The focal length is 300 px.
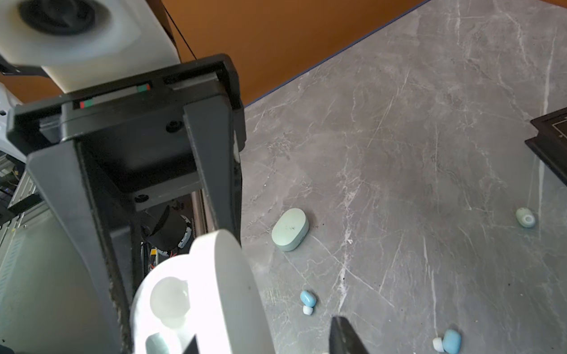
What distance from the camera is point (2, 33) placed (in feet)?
0.241

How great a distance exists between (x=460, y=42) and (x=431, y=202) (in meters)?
0.333

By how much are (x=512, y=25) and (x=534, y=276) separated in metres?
0.434

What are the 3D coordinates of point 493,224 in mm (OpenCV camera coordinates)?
(249, 51, 369)

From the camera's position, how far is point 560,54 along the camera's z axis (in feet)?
1.531

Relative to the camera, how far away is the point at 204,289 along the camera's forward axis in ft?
0.256

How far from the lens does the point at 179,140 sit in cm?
14.6

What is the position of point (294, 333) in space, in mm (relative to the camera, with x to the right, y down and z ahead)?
(12, 178, 380)

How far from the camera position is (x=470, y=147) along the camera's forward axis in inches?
17.10

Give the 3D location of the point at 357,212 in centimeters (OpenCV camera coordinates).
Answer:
(10.5, 4.6, 44.0)

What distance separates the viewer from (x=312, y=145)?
547mm

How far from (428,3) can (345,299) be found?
2.069ft

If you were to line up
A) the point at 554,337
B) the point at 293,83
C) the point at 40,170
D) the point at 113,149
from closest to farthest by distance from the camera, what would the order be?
1. the point at 40,170
2. the point at 113,149
3. the point at 554,337
4. the point at 293,83

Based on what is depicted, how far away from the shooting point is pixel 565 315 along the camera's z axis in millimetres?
303

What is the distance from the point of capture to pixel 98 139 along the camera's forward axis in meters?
0.124

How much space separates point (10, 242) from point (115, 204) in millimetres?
850

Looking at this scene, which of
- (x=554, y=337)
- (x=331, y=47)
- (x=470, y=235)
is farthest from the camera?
(x=331, y=47)

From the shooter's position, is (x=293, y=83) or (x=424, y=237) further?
(x=293, y=83)

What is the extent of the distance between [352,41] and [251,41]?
0.838ft

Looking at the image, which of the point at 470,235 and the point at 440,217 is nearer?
the point at 470,235

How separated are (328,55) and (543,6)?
0.408m

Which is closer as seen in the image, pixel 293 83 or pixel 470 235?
pixel 470 235

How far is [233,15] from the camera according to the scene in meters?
0.617
